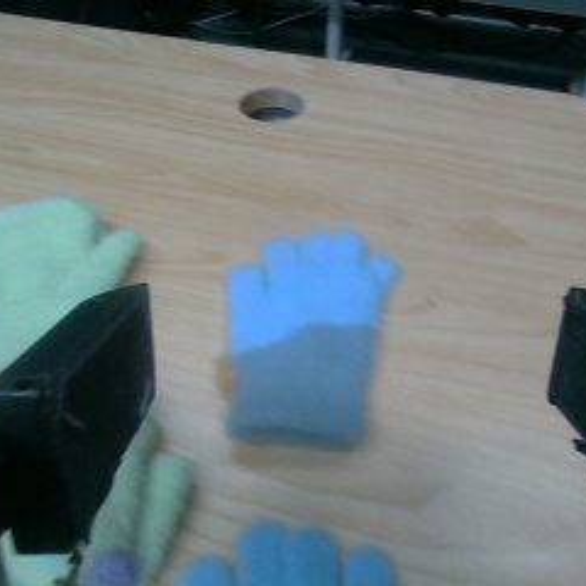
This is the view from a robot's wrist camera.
Does the blue glove at [306, 299] fit in 3 cm of space side to side? -> No.
